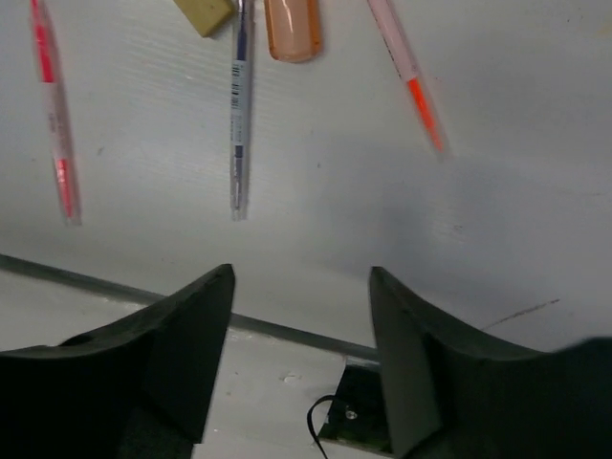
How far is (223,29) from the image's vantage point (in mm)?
206

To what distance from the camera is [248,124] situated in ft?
0.75

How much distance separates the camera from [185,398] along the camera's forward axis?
0.10 m

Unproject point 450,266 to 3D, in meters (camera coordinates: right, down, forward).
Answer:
(0.095, 0.027, 0.260)

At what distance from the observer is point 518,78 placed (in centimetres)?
20.3

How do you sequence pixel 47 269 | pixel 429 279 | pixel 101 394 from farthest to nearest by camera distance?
pixel 47 269 > pixel 429 279 > pixel 101 394

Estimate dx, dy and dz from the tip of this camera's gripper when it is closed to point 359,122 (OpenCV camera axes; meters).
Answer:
(0.032, -0.081, 0.073)

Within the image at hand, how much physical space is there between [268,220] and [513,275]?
0.570ft

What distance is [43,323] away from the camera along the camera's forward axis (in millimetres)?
321

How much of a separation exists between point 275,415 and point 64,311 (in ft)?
0.67

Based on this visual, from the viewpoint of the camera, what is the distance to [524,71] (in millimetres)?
201

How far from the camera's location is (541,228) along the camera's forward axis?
0.24 meters

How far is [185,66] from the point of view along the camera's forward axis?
0.22 meters

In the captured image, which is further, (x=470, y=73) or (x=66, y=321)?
(x=66, y=321)

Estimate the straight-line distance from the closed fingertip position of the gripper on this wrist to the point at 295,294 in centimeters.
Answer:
14.0

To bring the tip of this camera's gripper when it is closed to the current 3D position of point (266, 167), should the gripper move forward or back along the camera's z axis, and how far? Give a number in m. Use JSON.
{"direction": "forward", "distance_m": 0.092}

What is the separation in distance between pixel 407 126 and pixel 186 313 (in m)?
0.17

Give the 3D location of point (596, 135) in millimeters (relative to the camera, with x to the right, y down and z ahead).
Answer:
(161, -52, 212)

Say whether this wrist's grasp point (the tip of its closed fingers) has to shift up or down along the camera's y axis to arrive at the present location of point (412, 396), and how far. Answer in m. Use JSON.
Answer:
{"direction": "down", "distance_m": 0.021}

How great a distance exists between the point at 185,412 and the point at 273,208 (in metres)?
0.17

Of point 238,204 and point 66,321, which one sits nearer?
point 238,204

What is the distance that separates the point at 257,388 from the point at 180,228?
16.2 centimetres

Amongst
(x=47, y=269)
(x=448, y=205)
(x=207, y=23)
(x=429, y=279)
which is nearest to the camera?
(x=207, y=23)

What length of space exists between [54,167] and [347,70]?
8.27 inches

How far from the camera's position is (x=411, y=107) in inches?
8.48

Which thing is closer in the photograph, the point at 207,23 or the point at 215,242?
the point at 207,23

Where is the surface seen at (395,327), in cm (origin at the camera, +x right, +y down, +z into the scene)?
(2.3, 2.9, 10.7)
